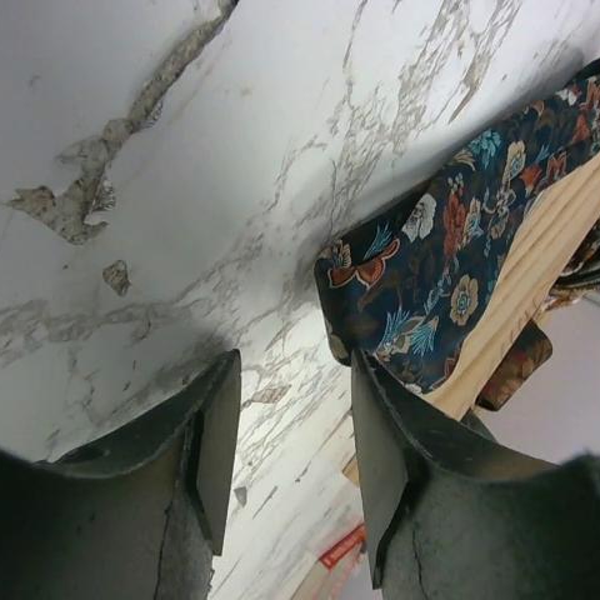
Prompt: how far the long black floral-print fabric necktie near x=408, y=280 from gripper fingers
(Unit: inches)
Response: 2 in

